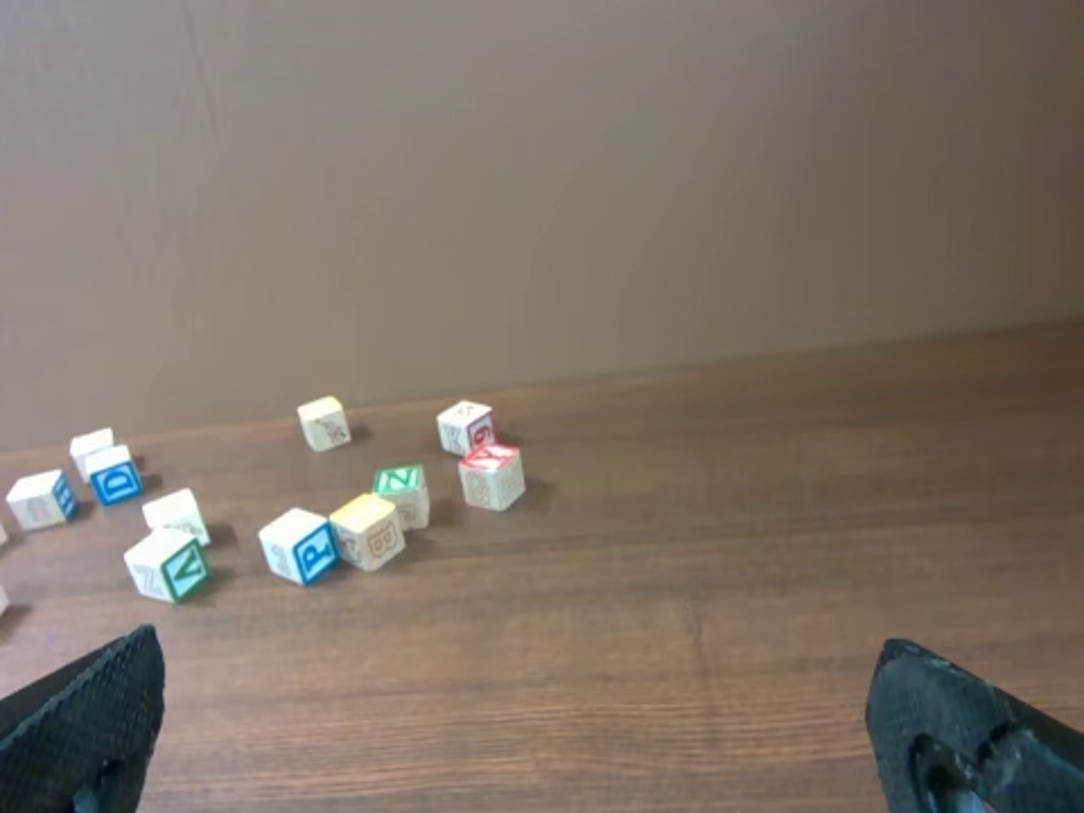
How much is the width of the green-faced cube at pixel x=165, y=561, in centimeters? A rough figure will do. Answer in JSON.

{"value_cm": 4}

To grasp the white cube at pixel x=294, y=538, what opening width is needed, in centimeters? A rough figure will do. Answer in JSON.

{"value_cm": 4}

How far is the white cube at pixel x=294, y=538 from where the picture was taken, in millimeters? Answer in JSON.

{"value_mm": 420}

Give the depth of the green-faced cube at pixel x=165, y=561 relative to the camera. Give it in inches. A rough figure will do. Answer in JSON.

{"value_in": 17}

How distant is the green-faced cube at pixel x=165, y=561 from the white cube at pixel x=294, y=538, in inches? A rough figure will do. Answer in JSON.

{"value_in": 3}

